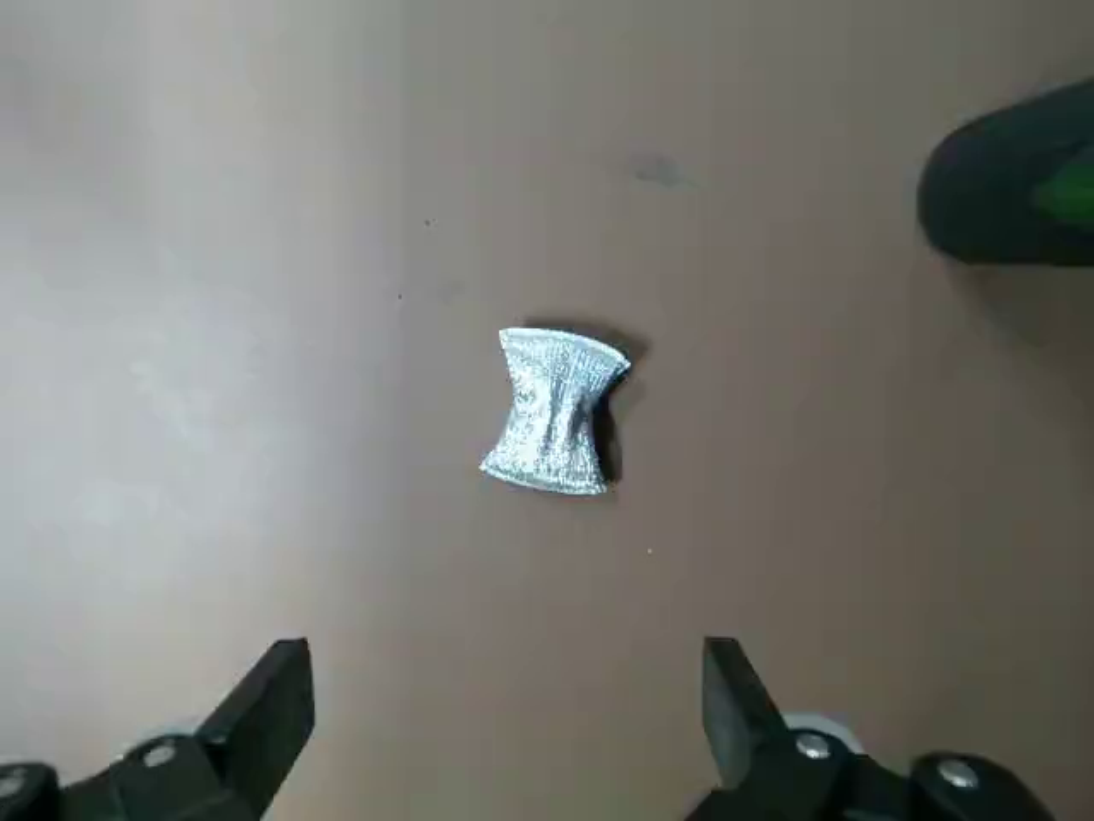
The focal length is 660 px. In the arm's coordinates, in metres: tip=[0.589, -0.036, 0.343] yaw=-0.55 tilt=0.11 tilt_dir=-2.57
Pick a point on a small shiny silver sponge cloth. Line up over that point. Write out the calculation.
Small shiny silver sponge cloth: pixel (559, 372)
Where the gripper would land: (560, 393)
Gap right in the picture ≈ 0.000 m
Gap up in the picture ≈ 0.016 m
Picture right, in the arm's axes = (cos(yaw), sin(yaw)) = (cos(-0.55), sin(-0.55)) = (0.853, -0.523)
Picture up, in the arm's axes = (-sin(yaw), cos(yaw)) = (0.523, 0.853)
Move = gap right × picture right + gap up × picture up = 0.000 × (0.853, -0.523) + 0.016 × (0.523, 0.853) = (0.008, 0.014) m
Goal = tip + move = (0.589, -0.036) + (0.008, 0.014) = (0.597, -0.022) m
Distance to move = √(0.008² + 0.014²) = 0.016 m
Lined up already (within 0.02 m)? 0.016 < 0.02, so yes
